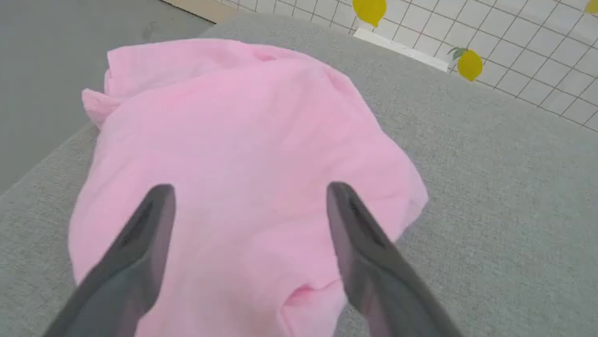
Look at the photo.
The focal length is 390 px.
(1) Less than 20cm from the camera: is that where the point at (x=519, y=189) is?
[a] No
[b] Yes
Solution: a
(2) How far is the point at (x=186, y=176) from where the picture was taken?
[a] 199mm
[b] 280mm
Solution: a
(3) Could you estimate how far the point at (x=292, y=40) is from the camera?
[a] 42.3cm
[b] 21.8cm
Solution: a
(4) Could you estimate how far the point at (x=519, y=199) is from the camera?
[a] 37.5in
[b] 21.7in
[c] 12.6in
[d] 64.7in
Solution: c
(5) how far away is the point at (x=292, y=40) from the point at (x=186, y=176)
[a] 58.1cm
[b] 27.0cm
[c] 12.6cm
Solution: b
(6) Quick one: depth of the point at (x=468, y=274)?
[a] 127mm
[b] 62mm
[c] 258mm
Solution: c
